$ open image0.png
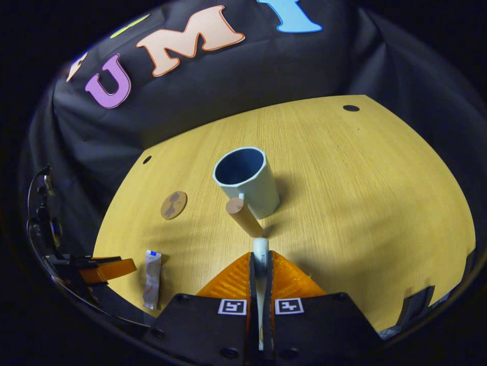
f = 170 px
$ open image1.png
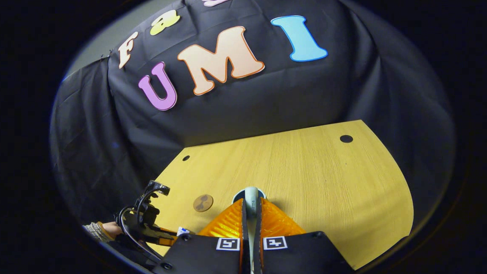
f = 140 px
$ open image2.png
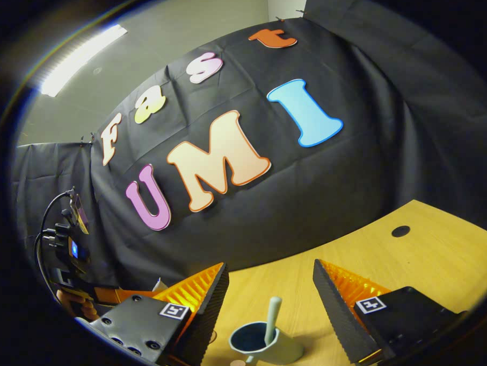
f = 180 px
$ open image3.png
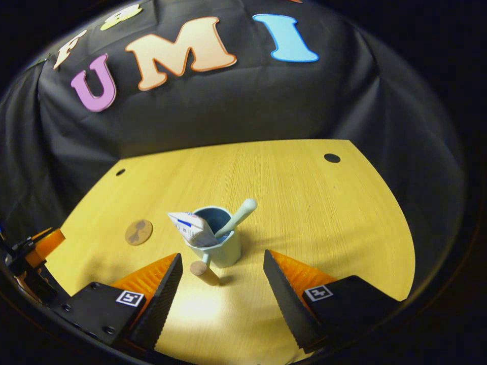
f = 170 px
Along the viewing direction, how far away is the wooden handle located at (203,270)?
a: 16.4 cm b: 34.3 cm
a
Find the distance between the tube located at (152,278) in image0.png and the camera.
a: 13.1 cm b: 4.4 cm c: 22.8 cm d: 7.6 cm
c
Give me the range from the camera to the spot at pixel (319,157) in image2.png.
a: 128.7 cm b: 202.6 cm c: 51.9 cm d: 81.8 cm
c
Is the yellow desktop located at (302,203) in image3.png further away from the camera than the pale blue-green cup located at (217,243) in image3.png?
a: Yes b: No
a
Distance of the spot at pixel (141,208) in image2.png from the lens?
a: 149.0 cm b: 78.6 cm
b
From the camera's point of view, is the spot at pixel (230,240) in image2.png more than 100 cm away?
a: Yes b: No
b
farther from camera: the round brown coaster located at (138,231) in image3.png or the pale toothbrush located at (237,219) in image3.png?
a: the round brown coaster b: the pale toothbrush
a
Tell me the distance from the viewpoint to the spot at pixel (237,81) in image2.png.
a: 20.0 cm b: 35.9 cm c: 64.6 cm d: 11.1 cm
c
